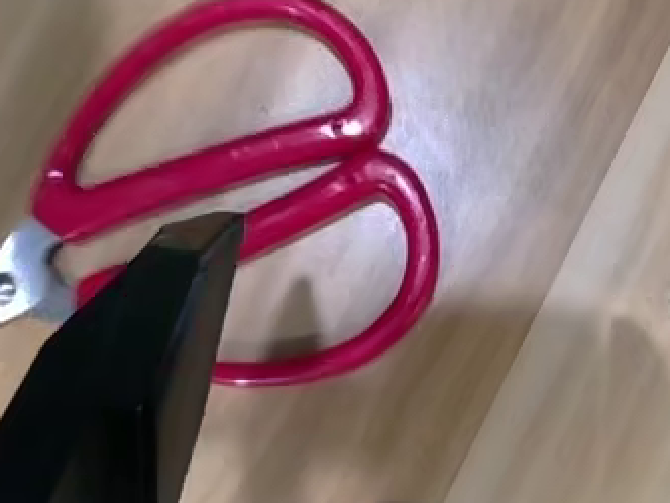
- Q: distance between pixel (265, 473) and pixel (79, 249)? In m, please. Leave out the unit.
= 0.068
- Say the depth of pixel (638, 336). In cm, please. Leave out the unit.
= 16.7
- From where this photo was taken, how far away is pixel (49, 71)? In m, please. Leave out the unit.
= 0.199
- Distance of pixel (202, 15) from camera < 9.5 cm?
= No.
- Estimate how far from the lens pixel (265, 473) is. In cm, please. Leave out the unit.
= 18.2
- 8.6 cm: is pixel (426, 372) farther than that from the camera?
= Yes.
